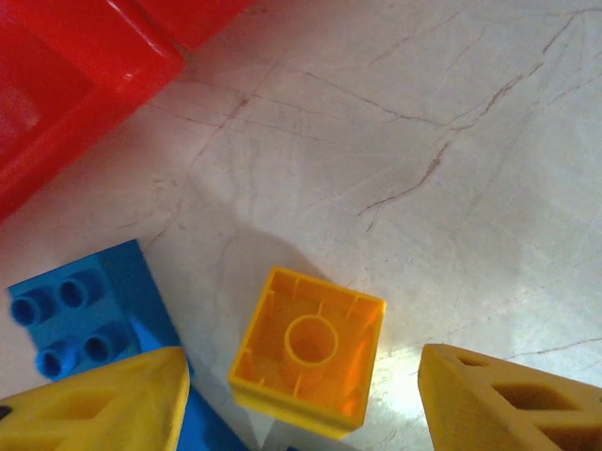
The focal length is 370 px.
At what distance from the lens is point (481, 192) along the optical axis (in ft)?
0.315

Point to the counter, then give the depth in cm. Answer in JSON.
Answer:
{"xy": [451, 140], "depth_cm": 9.5}

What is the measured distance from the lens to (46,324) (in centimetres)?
10.1

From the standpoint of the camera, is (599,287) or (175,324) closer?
(599,287)

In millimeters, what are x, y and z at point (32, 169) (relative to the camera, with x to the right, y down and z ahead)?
(-59, -13, 81)

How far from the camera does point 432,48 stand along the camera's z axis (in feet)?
0.302

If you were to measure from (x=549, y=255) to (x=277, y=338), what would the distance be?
0.074 m

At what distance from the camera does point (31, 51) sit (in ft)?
0.215

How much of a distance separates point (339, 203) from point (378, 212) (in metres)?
0.011

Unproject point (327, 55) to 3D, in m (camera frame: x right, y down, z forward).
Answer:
(0.008, -0.045, 0.096)

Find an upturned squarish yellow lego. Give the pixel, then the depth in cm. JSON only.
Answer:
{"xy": [308, 349], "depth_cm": 9.3}

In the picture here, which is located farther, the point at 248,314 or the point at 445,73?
the point at 248,314

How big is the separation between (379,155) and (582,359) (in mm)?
78

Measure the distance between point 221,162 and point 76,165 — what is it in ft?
0.156

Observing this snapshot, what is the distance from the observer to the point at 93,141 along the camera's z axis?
0.275ft

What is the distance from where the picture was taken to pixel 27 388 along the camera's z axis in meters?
0.133

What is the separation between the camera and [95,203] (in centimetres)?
11.5

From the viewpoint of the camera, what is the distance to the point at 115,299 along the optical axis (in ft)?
0.320
